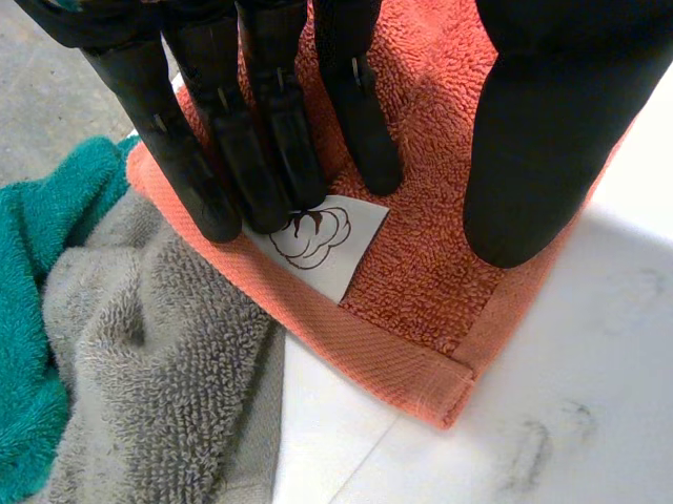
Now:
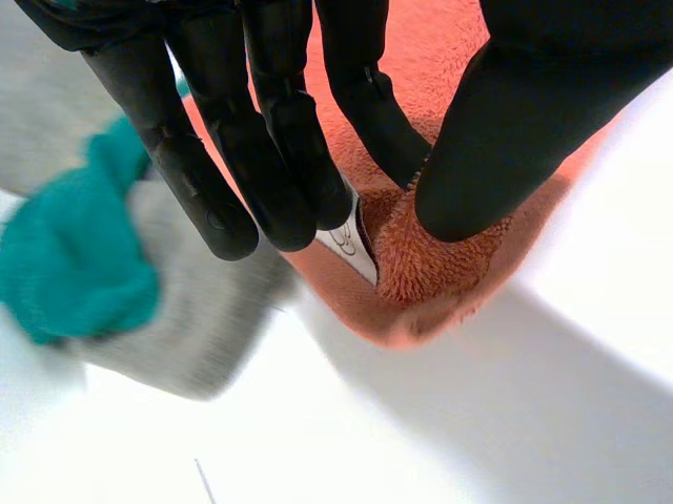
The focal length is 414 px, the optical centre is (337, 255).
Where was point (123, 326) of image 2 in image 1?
out of view
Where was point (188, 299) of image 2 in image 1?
[74, 479]
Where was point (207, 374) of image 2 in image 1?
out of view
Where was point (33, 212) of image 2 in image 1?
out of view
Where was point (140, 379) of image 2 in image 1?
out of view
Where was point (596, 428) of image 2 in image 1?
out of view
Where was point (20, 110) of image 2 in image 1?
out of view
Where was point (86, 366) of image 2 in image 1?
out of view
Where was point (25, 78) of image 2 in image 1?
out of view
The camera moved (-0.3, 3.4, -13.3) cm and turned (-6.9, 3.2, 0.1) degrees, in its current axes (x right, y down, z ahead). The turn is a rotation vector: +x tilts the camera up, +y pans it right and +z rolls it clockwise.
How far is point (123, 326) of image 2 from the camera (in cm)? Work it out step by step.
In image 1: out of view, so can't triangulate
Depth by eye ≈ 31.9 cm
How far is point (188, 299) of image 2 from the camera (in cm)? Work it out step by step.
In image 1: (74, 479)
Lens distortion: small
Corrected for the turn = (74, 479) rotated by (6.9, -3.2, -0.1) degrees = (57, 425)
Disparity in x = 57 − 188 = -131 px
Pixels from centre = 57 − 337 = -280 px
Depth = (focal length × move right − pixels from centre × move ahead) / disparity = (414 × (-0.3) − (-280) × (-13.3)) / (-131) = (-124.2 − 3724) / (-131) = -3848.2 / (-131) = 29.4 cm
